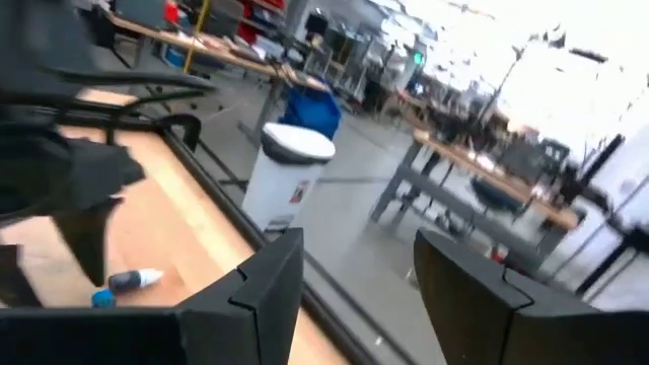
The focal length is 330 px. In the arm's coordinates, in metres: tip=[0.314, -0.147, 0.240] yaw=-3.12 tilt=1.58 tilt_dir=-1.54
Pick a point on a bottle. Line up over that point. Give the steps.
Bottle: at (132, 280)
Going straight down, the gripper lands: below the image
Offset right in the image: about -0.131 m
Offset up in the image: about 0.174 m
Image right, in the arm's axes = (cos(yaw), sin(yaw)) = (cos(-3.12), sin(-3.12)) = (-1.000, -0.022)
Image up, in the arm's axes = (-sin(yaw), cos(yaw)) = (0.022, -1.000)
Move = offset right * image right + offset up * image up = -0.131 * (-1.000, -0.022) + 0.174 * (0.022, -1.000) = (0.135, -0.171) m
New position = tip + move = (0.314, -0.147) + (0.135, -0.171) = (0.449, -0.318) m
Distance to move = sqrt(0.135^2 + (-0.171)^2) = 0.218 m
Lined up before the move (within 0.02 m)? 0.218 >= 0.02, so no
